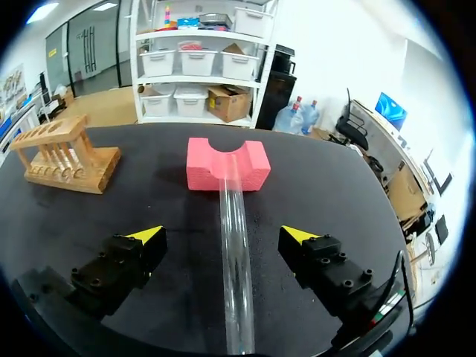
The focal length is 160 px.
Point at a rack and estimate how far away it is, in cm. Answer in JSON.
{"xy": [260, 47], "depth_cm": 126.2}
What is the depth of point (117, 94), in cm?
213.5
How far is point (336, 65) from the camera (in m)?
1.277
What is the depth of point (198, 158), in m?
0.145
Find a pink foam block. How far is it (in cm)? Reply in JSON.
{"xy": [207, 163], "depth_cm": 14.4}
